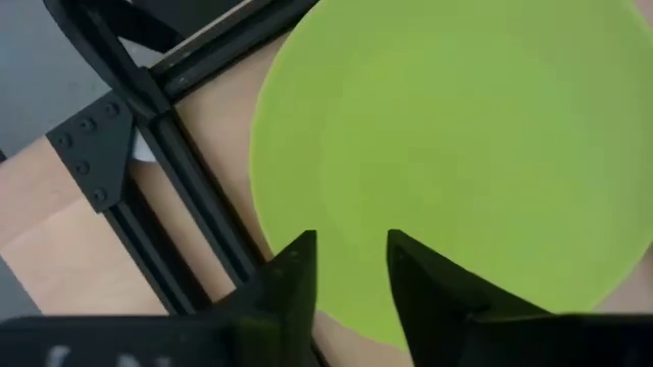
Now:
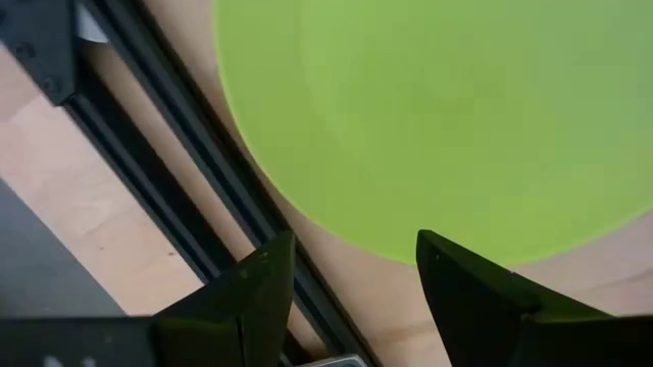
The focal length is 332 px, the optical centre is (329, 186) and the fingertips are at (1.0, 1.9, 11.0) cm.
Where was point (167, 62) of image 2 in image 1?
[203, 175]
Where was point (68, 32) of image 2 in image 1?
[126, 152]
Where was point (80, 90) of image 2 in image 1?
[123, 198]
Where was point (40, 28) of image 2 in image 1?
[100, 151]
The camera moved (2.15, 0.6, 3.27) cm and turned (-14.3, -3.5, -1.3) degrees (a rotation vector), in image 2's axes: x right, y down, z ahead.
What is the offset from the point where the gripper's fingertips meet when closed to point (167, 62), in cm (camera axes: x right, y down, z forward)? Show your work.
In image 1: (203, 175)
Lens distortion: small
Without the rotation = (203, 175) rotated by (14.3, 3.5, 1.3) degrees = (222, 88)
Parallax in x = 222 - 167 = 55 px
Pixels from centre = 222 - 329 = -107 px
Depth = (focal length · move right - pixels from centre · move ahead) / parallax = (332 · 2.15 - (-107) · 3.27) / 55 = (713.8 - (-349.89)) / 55 = 1063.69 / 55 = 19.3 cm
Right of the camera = (x - centre x) · depth / focal length = (167 - 329) · 19.3 / 332 = -9.4 cm
Down from the camera = (y - centre y) · depth / focal length = (62 - 186) · 19.3 / 332 = -7.2 cm
Offset = (right, down, depth) - fingertips = (-9.4, -7.2, 19.3) - (1.0, 1.9, 11.0) = (-10.4, -9.1, 8.3) cm
Is that point where the fingertips would close? no
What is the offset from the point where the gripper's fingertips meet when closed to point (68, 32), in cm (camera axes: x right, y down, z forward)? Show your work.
In image 1: (126, 152)
Lens distortion: small
Without the rotation = (126, 152) rotated by (14.3, 3.5, 1.3) degrees = (144, 62)
Parallax in x = 144 - 68 = 76 px
Pixels from centre = 144 - 329 = -185 px
Depth = (focal length · move right - pixels from centre · move ahead) / parallax = (332 · 2.15 - (-185) · 3.27) / 76 = (713.8 - (-604.95)) / 76 = 1318.75 / 76 = 17.4 cm
Right of the camera ≈ -13.9 cm
Down from the camera ≈ -8.3 cm
Offset = (right, down, depth) - fingertips = (-13.9, -8.3, 17.4) - (1.0, 1.9, 11.0) = (-14.9, -10.2, 6.4) cm
Is that point where the fingertips would close? no
